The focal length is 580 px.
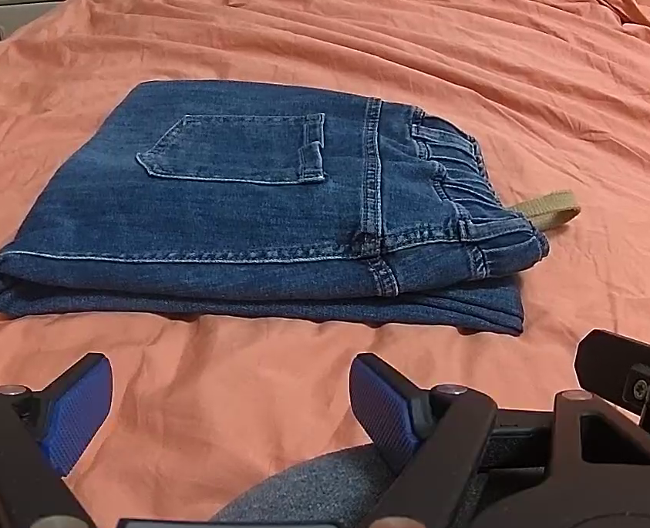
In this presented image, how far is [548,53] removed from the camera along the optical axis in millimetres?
731

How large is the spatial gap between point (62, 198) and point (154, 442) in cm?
19.1

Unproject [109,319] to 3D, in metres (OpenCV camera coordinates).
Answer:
(-0.120, 0.032, 0.304)

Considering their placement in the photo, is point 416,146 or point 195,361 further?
point 416,146

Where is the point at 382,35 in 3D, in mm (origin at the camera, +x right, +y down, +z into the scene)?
(80, -283, 675)

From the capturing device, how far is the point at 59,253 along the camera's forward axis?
1.032ft

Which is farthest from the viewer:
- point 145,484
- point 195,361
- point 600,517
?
point 195,361

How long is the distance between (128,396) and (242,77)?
394 mm

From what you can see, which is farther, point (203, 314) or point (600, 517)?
point (203, 314)

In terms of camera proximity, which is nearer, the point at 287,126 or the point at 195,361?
the point at 195,361

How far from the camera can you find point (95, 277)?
0.307m

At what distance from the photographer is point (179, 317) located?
12.38 inches

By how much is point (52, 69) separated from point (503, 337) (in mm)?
530

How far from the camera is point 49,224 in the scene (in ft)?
1.104

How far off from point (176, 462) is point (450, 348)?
159mm

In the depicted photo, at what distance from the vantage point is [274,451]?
0.251m

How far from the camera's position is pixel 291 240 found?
33.6cm

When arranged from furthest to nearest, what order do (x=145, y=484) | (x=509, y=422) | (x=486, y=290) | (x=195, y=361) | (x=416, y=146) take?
(x=416, y=146) → (x=486, y=290) → (x=195, y=361) → (x=145, y=484) → (x=509, y=422)

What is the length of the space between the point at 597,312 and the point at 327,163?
0.688 ft

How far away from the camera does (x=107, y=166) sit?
38.6 centimetres

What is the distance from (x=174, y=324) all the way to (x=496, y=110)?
416mm

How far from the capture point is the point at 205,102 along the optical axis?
46.6cm

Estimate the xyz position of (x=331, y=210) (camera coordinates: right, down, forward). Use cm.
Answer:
(0.4, -3.3, 35.0)
